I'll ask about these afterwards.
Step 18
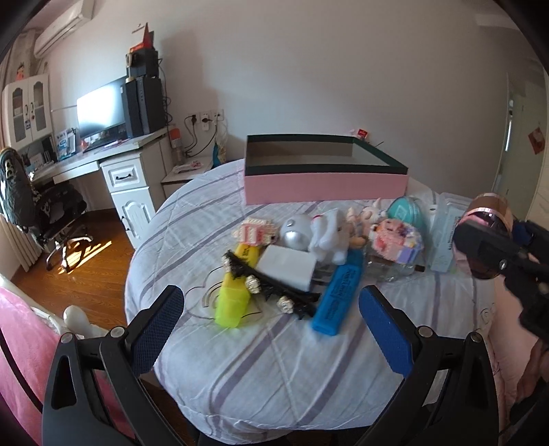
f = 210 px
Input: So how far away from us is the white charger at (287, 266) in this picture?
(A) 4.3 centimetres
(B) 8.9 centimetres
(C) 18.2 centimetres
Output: (C)
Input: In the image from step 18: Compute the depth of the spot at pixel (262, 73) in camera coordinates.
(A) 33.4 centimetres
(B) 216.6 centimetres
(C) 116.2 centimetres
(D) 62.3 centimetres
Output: (C)
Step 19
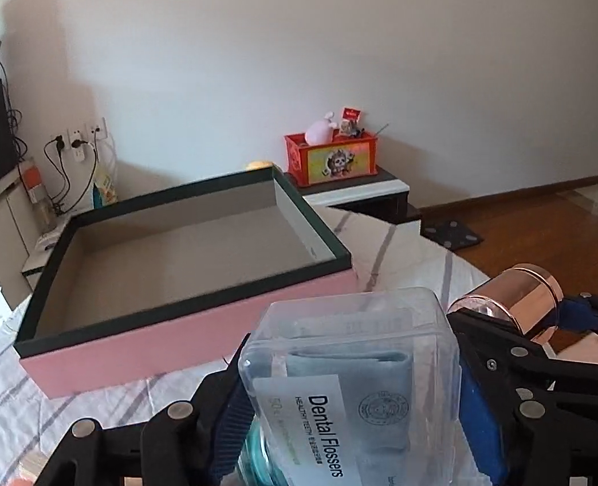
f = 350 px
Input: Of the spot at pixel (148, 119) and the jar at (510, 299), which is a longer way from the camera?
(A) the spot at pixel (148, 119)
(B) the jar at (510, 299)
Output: (A)
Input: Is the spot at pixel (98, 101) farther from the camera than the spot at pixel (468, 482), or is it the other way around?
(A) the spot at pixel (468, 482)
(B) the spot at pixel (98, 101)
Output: (B)
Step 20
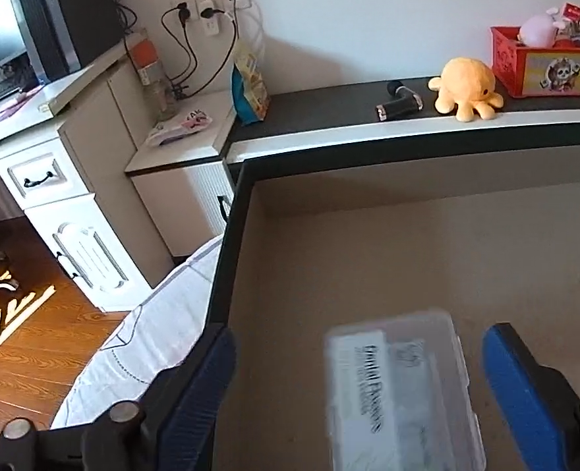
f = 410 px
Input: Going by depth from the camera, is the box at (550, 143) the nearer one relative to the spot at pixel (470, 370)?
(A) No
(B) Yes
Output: (A)
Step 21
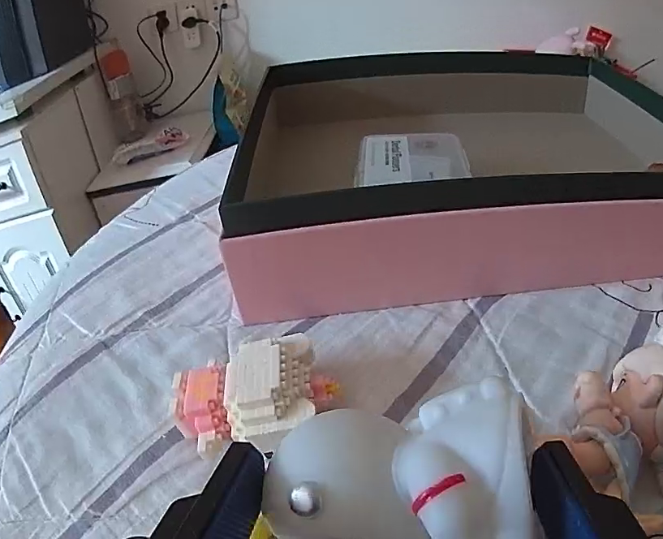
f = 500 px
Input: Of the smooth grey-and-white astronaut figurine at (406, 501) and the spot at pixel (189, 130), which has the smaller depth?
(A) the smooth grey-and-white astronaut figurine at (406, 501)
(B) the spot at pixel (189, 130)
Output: (A)
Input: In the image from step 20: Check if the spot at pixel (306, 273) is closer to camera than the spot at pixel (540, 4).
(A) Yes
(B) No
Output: (A)
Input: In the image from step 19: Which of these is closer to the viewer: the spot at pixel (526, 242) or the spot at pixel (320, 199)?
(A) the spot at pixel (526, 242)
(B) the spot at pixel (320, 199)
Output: (B)
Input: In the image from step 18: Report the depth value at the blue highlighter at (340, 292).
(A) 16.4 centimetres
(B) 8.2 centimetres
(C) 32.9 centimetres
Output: (A)
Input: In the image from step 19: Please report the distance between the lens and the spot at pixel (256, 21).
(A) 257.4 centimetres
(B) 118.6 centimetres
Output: (B)
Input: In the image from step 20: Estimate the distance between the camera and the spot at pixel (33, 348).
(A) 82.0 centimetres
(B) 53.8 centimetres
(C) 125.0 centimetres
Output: (C)
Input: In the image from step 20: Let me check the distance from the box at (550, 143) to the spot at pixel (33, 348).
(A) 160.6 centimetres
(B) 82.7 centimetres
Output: (A)
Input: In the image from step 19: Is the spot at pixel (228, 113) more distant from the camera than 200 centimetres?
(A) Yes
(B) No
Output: (B)
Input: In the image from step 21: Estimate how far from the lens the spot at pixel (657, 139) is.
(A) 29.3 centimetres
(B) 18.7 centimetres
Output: (A)
